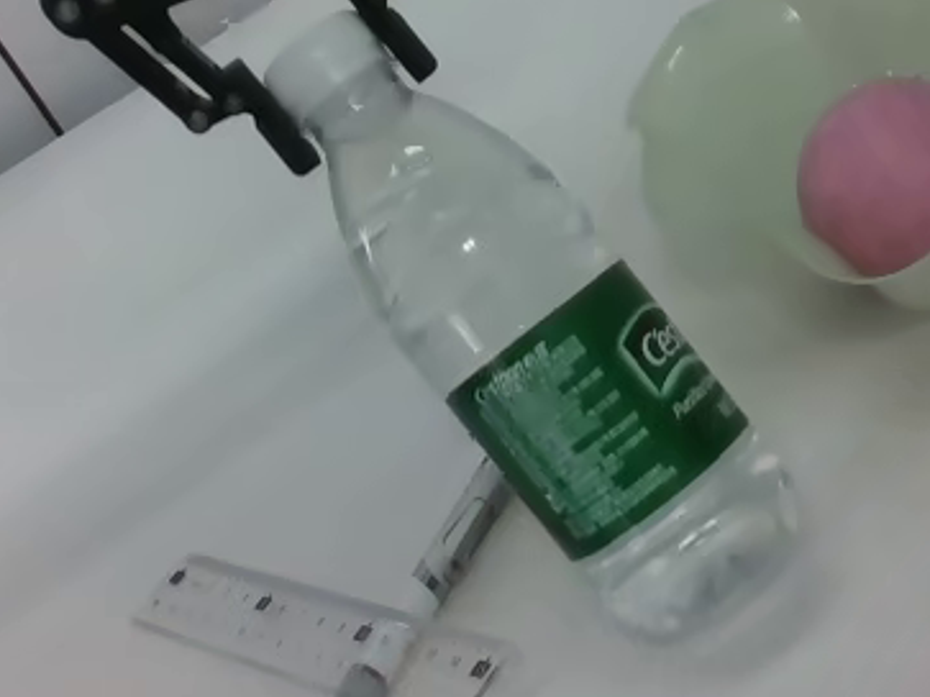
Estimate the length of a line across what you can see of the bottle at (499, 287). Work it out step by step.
Actual size ~ 17.5 cm
Endpoints: (302, 35), (740, 594)
Size in pixels = sqrt((740 - 302)**2 + (594 - 35)**2) = 710 px
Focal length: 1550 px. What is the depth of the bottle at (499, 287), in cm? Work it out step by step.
Distance from the camera = focal length * actual size / size in pixels = 1550 * 17.5 / 710 = 38.2 cm
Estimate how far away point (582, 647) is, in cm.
42.0
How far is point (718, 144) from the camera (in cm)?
52.6
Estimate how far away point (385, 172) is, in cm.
37.7
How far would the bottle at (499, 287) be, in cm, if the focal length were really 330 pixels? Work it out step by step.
Distance from the camera = focal length * actual size / size in pixels = 330 * 17.5 / 710 = 8.1 cm
